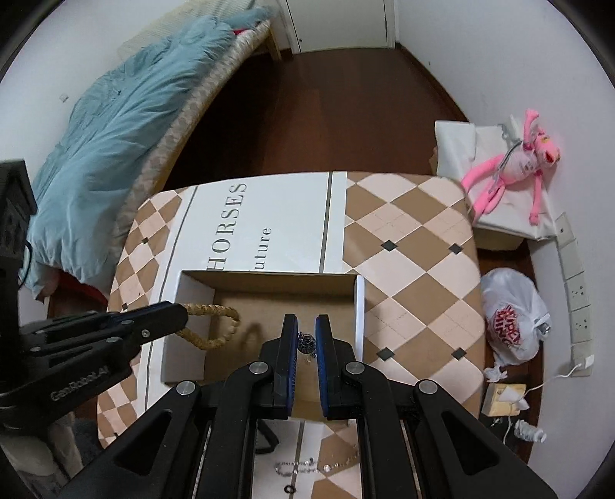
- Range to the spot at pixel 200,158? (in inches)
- Close to 43.4 in.
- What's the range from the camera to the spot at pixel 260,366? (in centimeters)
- 7.5 cm from the camera.
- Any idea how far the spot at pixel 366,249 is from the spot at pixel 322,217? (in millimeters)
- Just about 70 mm.
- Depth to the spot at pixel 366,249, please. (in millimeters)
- That's 265 mm.
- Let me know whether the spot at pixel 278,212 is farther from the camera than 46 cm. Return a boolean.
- false
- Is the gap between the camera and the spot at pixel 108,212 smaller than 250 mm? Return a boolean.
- false
